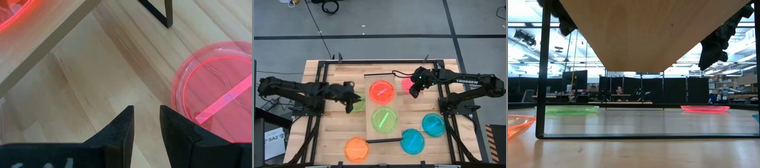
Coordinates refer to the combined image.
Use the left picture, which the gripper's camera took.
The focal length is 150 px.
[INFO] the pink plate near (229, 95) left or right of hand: right
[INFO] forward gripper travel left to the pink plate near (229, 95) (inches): 4.0
